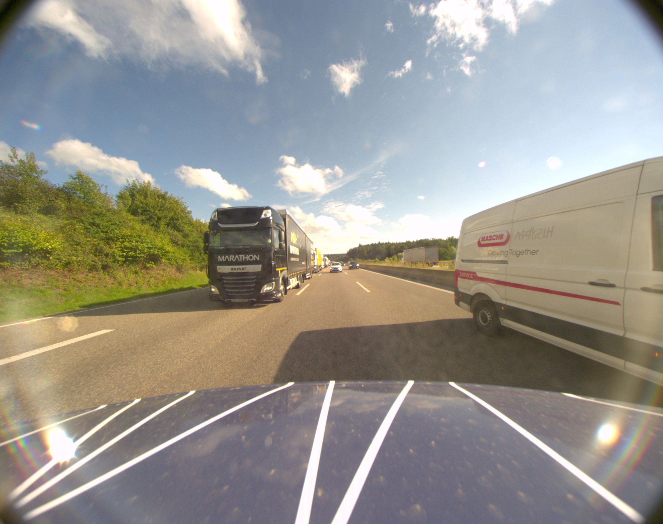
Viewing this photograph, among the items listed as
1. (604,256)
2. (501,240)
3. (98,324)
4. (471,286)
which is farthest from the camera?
(98,324)

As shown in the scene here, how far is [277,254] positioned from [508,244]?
6999 mm

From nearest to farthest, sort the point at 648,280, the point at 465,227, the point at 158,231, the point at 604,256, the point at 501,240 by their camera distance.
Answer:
the point at 648,280 < the point at 604,256 < the point at 501,240 < the point at 465,227 < the point at 158,231

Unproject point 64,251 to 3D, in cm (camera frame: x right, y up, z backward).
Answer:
(-1595, 79, -1381)

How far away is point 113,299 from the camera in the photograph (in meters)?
13.2

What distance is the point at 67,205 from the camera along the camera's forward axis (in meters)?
18.3

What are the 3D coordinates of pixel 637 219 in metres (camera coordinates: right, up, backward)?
(3.51, 0.52, -2.68)

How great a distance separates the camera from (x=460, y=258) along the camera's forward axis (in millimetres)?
5367

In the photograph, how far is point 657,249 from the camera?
10.3ft

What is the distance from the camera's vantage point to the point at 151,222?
2520 centimetres

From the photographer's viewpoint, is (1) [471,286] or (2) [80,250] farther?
(2) [80,250]

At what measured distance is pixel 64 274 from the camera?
13519mm

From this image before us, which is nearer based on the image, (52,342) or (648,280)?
(648,280)

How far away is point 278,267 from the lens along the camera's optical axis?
886 cm

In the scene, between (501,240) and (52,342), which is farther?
(52,342)

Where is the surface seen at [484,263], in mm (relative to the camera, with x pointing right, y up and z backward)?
(2953, 15, -4523)

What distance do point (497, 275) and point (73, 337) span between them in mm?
9649

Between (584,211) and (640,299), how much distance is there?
1.27 m

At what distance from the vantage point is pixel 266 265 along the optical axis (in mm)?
8120

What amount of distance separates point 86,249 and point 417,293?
20527 millimetres

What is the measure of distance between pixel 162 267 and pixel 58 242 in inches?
342

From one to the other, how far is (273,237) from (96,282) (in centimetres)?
1446

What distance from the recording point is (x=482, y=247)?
4.66m
